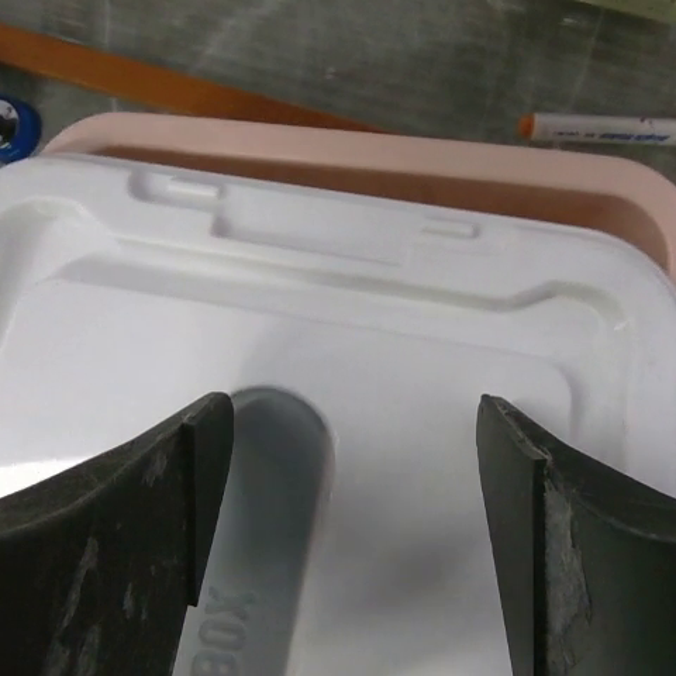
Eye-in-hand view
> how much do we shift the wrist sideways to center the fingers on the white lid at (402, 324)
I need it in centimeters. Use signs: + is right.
1.2
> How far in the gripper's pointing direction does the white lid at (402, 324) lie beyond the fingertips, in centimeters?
2.5
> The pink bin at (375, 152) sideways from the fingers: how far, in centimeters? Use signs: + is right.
0.5
